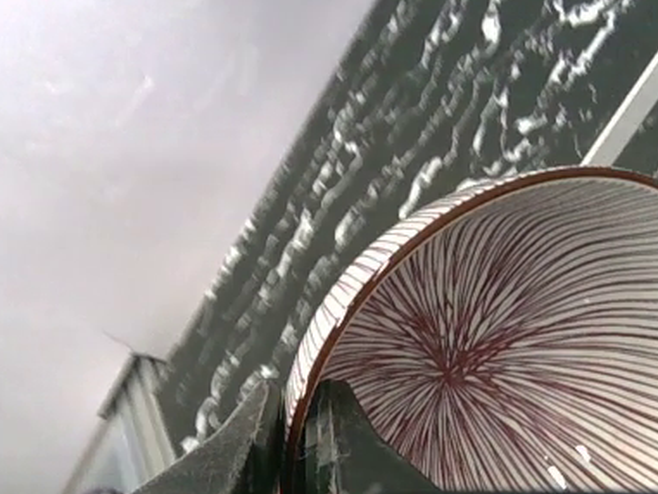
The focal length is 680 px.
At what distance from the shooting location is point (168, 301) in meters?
0.77

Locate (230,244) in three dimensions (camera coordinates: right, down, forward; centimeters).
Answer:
(-10.3, -0.2, 71.9)

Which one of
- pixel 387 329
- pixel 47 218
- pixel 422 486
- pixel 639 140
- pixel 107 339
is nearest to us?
pixel 422 486

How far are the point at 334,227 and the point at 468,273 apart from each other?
42.4 centimetres

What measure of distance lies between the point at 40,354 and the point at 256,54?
1.290 ft

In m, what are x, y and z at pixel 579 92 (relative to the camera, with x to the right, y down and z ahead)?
(0.155, -0.095, 0.429)

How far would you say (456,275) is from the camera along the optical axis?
156mm

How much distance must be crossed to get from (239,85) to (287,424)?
1.946ft

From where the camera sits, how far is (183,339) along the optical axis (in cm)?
71.7

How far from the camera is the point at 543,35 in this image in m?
0.47

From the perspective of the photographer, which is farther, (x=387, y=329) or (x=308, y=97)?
(x=308, y=97)

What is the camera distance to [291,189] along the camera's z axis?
25.78 inches

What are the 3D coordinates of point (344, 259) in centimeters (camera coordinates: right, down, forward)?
(1.3, 1.1, 54.8)

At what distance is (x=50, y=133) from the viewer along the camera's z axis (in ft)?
2.08

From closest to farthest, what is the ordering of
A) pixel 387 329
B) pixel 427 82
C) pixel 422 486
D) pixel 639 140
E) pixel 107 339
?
pixel 422 486 < pixel 387 329 < pixel 639 140 < pixel 427 82 < pixel 107 339

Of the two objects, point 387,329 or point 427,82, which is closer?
point 387,329

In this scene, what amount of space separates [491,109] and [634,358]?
341mm

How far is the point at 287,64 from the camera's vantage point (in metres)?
0.69

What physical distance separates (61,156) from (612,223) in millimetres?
590

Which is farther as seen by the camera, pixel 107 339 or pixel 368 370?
pixel 107 339

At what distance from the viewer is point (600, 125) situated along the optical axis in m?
0.41

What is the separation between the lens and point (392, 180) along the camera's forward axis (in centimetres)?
54.0

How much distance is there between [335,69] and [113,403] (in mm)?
455
